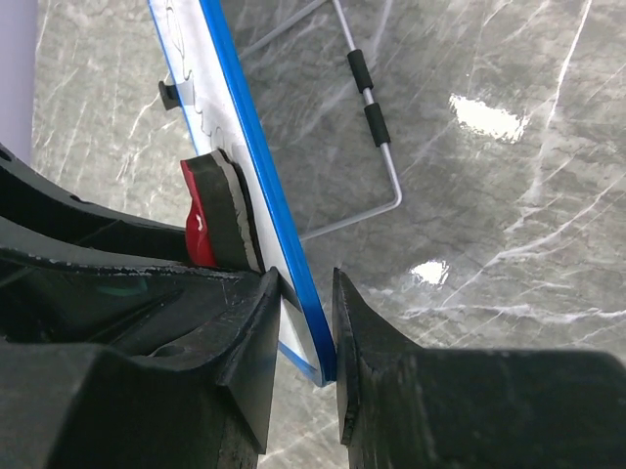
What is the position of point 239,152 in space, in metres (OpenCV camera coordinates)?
(-0.029, -0.028, 0.135)

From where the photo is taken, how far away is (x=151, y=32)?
0.366 m

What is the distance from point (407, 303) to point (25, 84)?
0.583 metres

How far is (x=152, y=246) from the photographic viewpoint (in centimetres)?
18.1

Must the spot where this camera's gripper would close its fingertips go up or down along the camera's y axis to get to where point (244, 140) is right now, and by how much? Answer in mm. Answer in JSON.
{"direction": "up", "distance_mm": 48}

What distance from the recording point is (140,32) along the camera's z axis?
1.225 ft

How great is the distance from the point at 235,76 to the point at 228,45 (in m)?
0.010

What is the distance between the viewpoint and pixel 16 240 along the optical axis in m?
0.120

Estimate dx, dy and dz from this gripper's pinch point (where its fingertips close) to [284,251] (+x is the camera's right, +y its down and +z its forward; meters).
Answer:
(-0.006, -0.013, -0.029)

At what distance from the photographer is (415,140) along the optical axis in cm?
24.3

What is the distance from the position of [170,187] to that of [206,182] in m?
0.262

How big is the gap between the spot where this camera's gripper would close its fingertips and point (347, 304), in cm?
4.4

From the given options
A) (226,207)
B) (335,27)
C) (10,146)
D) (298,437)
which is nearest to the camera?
(226,207)

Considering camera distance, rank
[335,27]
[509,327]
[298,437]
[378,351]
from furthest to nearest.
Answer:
[298,437], [335,27], [509,327], [378,351]

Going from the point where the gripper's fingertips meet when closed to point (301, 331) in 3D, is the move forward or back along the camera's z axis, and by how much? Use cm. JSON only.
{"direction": "back", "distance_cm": 1.8}

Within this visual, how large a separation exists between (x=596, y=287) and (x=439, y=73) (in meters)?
0.148

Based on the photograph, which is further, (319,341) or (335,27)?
(335,27)

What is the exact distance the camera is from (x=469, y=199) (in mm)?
231

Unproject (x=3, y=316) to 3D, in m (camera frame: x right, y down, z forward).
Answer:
(-0.101, 0.027, 0.121)

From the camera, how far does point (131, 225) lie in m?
0.174

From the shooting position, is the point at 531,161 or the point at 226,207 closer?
the point at 226,207

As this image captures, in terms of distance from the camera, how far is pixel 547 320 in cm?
21.7

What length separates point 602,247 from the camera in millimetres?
198

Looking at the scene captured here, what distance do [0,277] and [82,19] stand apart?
0.427m

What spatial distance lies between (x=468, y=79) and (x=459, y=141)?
0.115ft

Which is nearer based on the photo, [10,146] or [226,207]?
[226,207]

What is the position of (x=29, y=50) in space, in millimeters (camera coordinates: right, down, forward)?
(-385, -241, 503)
